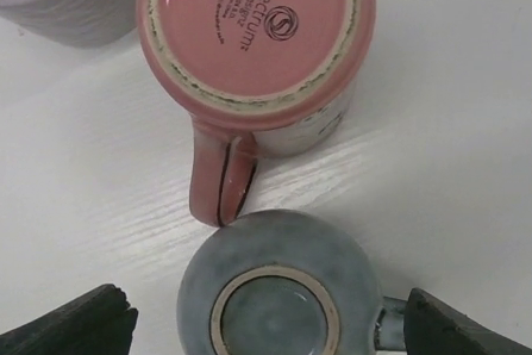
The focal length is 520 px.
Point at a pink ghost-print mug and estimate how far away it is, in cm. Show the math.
Location: (254, 12)
Edge pixels: (163, 86), (352, 86)
Size in the image = 352 - 163 = 189 px
True size ≈ 6.7 cm
Depth = focal length * true size / size in the image = 520 * 6.7 / 189 = 18.4 cm
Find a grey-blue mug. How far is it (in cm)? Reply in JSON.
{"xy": [289, 318], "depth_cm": 21.4}
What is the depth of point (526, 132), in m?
0.29
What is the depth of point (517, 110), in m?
0.28
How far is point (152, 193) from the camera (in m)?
0.30
